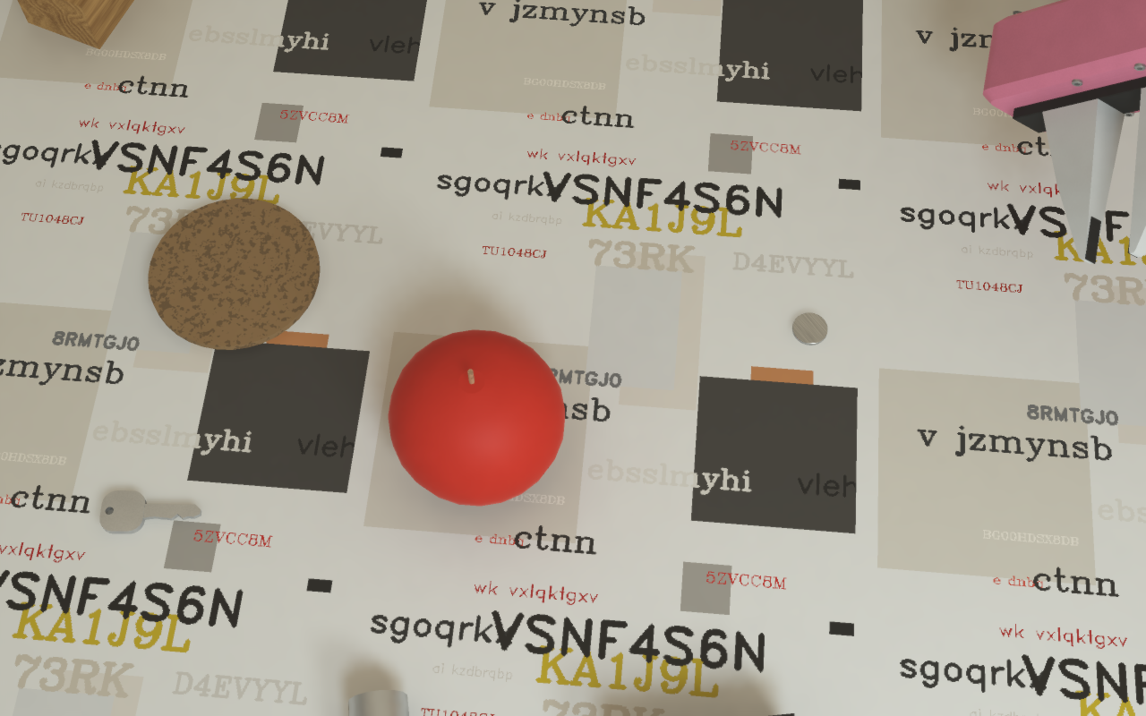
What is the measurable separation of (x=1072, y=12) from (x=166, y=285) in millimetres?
467

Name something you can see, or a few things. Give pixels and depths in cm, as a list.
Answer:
- coin [809,328]: 85.0 cm
- coaster [234,274]: 86.5 cm

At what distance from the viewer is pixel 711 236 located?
877mm

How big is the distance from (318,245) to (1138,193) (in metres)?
0.409

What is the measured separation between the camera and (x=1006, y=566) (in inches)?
31.22

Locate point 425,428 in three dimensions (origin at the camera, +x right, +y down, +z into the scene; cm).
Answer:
(-6.7, 3.2, 75.4)

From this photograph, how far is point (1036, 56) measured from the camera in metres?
0.783

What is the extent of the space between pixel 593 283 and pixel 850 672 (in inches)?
9.39

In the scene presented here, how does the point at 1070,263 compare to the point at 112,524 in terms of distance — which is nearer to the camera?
the point at 112,524

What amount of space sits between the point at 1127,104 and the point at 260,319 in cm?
43.5

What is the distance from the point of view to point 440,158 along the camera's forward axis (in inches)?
35.49

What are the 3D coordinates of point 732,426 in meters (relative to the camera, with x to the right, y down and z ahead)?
(0.079, 0.034, 0.828)

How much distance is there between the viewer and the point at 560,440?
2.565 feet

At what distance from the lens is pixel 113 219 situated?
0.886m

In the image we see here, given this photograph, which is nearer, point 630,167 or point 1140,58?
point 1140,58

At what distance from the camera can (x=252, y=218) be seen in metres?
0.881

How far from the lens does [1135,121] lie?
0.908 metres

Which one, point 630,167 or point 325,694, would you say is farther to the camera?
point 630,167
